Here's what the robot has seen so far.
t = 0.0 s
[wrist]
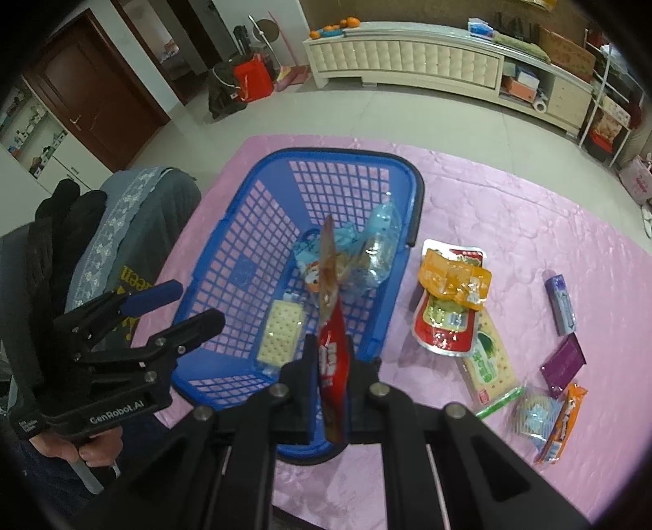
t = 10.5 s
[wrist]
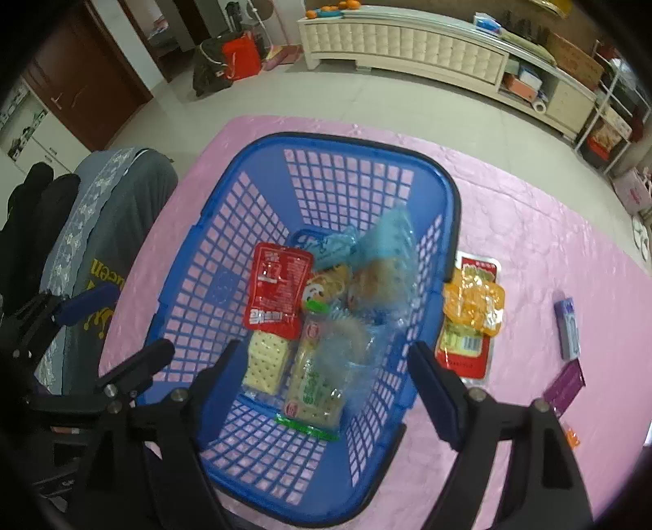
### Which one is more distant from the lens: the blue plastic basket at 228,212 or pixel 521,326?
Pixel 521,326

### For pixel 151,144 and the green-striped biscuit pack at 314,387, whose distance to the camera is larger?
Pixel 151,144

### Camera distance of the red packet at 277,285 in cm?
21.8 cm

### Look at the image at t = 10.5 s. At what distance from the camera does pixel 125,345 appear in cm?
26.0 cm

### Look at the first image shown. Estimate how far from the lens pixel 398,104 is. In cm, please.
100.5 cm

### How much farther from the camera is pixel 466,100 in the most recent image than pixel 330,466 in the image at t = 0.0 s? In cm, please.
65.0 cm

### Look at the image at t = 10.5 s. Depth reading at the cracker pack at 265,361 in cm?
21.8 cm

